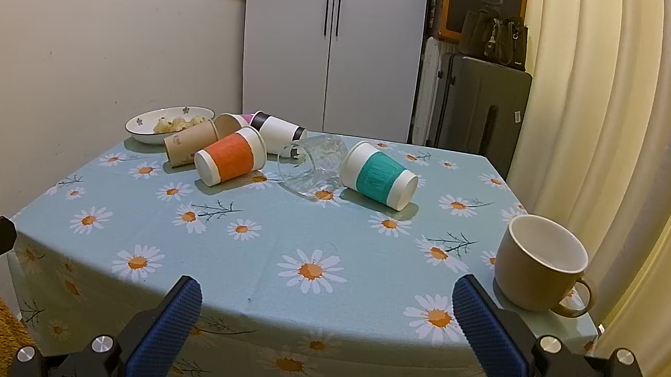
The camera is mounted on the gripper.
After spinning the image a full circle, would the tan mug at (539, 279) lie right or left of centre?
Right
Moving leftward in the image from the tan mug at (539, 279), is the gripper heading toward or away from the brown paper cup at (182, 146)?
Toward
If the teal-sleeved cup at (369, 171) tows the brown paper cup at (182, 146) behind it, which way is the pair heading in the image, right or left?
Right
